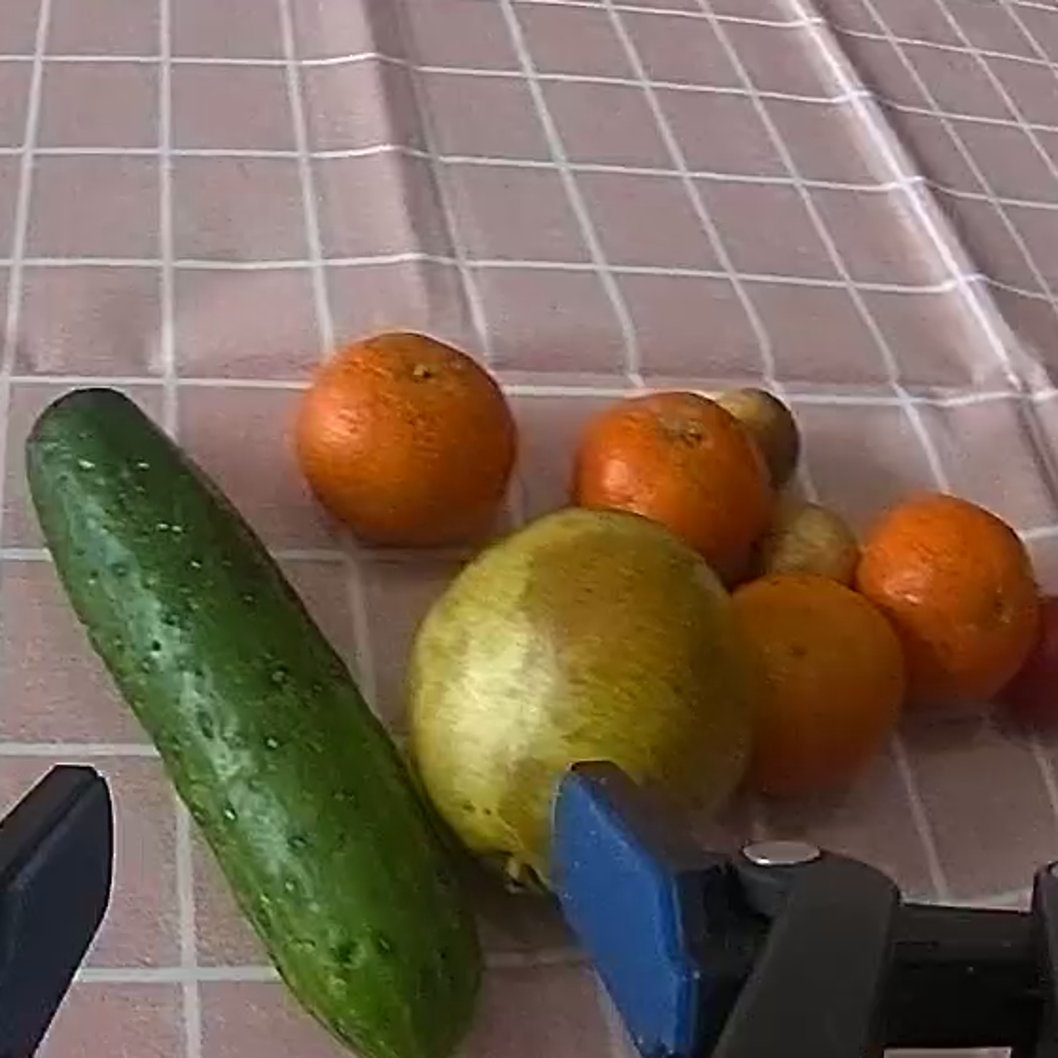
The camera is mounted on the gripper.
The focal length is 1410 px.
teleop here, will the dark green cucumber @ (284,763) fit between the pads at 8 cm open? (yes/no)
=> yes
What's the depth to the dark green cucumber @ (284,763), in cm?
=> About 24.0 cm.
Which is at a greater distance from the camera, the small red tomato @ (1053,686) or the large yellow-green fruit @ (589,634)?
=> The small red tomato is the farther one.
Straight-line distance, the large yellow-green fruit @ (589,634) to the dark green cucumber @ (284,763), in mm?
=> About 57 mm apart.
